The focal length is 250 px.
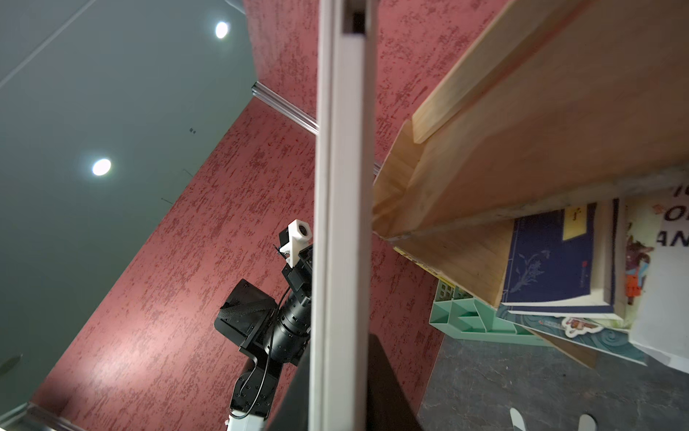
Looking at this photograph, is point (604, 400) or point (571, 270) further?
point (604, 400)

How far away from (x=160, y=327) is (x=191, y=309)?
3.39 inches

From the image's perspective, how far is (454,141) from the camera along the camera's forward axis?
0.33m

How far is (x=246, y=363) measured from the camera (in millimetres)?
365

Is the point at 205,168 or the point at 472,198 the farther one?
the point at 205,168

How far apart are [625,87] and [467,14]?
0.35 meters

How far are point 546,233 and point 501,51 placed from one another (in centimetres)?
24.3

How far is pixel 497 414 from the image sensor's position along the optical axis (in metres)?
0.55

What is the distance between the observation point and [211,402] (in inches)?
27.30

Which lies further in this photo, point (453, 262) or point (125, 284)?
point (125, 284)

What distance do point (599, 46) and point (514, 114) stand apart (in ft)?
0.21

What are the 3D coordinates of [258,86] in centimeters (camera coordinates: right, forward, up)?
(-30.1, 84.4, 42.2)

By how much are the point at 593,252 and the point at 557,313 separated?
0.262ft

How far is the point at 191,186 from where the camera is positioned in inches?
30.18

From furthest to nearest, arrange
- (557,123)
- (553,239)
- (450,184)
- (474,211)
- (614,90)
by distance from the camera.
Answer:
(553,239)
(450,184)
(474,211)
(557,123)
(614,90)

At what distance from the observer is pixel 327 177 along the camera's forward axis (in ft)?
0.18

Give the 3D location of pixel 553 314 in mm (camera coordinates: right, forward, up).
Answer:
(261, 313, -115)

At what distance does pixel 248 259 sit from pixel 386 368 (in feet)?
2.54

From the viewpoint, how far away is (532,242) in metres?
0.37

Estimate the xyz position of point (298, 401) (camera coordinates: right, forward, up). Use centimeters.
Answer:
(-1.2, 6.5, -4.5)

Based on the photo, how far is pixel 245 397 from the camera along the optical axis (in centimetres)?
35.6

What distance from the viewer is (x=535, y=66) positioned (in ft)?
0.75

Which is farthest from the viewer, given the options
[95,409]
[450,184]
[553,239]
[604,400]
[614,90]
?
[95,409]
